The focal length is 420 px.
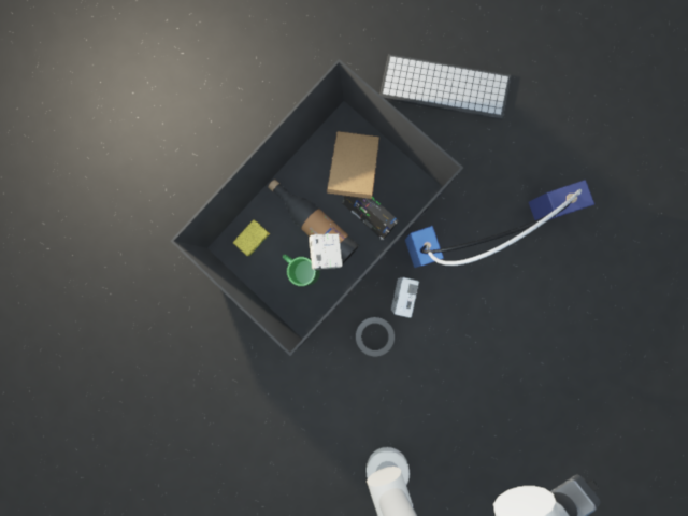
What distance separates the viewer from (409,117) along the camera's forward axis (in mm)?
1224

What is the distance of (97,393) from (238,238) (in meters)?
0.62

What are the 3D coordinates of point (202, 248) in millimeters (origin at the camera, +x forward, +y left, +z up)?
(1179, 396, 26)

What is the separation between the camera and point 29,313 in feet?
4.11

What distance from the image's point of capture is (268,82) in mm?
1255

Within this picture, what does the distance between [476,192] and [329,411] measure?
747mm

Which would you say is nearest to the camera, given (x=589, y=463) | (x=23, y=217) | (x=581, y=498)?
(x=581, y=498)

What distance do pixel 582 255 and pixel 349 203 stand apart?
26.14 inches

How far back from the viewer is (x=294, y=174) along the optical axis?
48.43 inches

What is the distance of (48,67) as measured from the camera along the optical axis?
1296mm

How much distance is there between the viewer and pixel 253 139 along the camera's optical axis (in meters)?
1.25

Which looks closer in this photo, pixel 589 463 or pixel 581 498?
pixel 581 498

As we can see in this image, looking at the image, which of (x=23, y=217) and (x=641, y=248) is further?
(x=23, y=217)

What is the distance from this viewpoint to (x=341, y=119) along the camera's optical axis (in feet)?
4.04

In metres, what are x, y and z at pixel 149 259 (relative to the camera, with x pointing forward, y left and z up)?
(1.242, 0.573, -0.005)

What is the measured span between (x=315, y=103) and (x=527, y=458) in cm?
111.0

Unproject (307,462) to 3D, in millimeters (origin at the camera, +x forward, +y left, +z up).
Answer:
(1182, 101, -575)

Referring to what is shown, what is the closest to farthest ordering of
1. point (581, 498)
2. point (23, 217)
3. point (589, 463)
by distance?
point (581, 498) → point (589, 463) → point (23, 217)

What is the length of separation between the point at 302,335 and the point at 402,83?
0.78 metres

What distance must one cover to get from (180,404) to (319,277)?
544mm

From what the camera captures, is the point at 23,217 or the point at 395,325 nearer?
the point at 395,325

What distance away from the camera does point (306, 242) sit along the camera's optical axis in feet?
3.99

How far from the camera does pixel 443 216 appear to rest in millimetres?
1202
